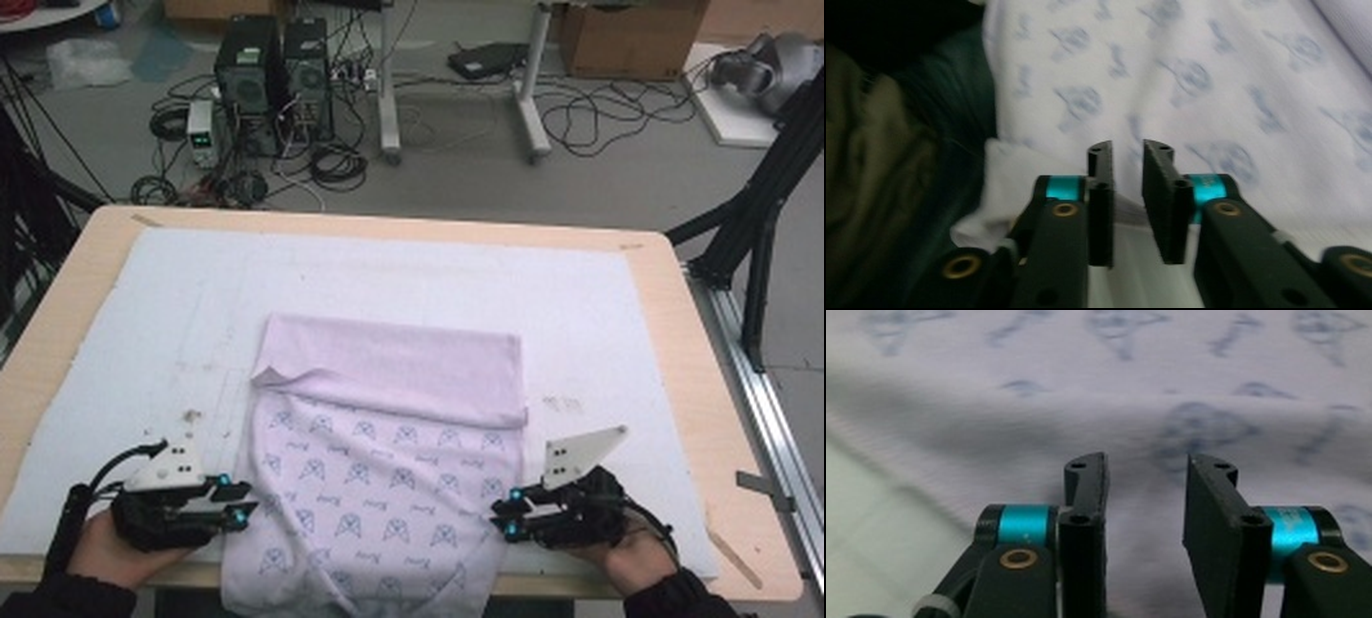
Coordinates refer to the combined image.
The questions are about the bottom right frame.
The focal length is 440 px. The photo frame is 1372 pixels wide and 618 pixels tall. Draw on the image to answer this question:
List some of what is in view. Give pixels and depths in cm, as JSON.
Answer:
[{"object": "printed cloth", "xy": [1161, 380], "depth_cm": 15.2}]

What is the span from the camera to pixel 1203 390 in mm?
143

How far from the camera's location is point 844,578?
11.2 cm

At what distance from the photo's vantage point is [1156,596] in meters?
0.10

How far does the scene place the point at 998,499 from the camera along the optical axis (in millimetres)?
125

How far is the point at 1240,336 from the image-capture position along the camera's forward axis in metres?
0.17

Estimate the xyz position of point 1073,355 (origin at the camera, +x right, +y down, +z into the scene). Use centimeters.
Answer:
(-0.9, -3.9, 15.6)

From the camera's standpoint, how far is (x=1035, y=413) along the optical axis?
0.467ft

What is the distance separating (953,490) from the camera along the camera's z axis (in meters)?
0.13

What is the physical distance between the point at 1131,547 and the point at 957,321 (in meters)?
0.11

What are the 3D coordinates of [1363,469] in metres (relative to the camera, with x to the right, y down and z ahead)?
(0.080, 0.002, 0.129)

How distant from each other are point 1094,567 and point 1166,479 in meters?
0.05

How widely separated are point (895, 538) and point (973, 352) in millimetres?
70

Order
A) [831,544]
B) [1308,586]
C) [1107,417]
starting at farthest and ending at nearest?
[1107,417]
[831,544]
[1308,586]

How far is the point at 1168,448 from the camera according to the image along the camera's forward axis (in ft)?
0.41

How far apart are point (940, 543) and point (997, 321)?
8.6 cm

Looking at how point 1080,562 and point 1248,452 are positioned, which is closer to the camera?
point 1080,562

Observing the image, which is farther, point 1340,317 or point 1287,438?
point 1340,317
